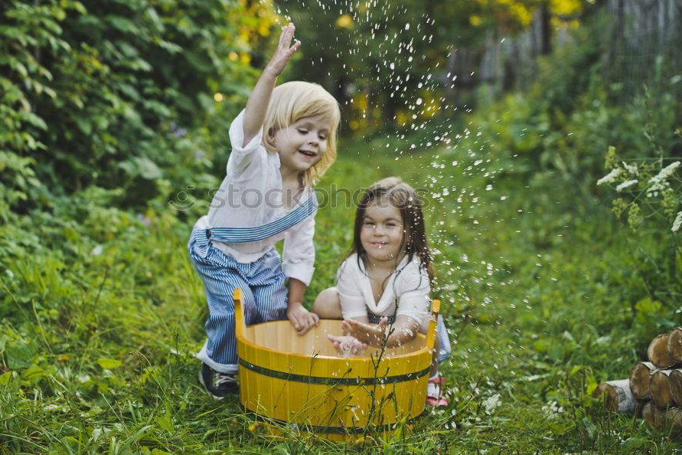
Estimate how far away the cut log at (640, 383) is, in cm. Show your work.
Endpoints: (645, 361), (638, 400)
Actual size ≈ 13.4 cm
Size in the image = √((645 - 638)² + (400 - 361)²) = 40 px
Focal length ≈ 650 px
Depth = focal length · actual size / size in the image = 650 · 13.4 / 40 = 217.8 cm
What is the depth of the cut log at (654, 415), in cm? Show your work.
Endpoints: (642, 407), (663, 422)
Actual size ≈ 8.7 cm
Size in the image = √((663 - 642)² + (422 - 407)²) = 26 px
Depth = focal length · actual size / size in the image = 650 · 8.7 / 26 = 217.5 cm
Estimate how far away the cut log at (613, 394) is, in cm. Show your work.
Endpoints: (594, 396), (633, 396)
Actual size ≈ 13.6 cm
Size in the image = 633 - 594 = 39 px
Depth = focal length · actual size / size in the image = 650 · 13.6 / 39 = 226.7 cm
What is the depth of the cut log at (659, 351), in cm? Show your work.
Endpoints: (659, 335), (667, 368)
Actual size ≈ 11.5 cm
Size in the image = √((667 - 659)² + (368 - 335)²) = 34 px
Depth = focal length · actual size / size in the image = 650 · 11.5 / 34 = 219.9 cm
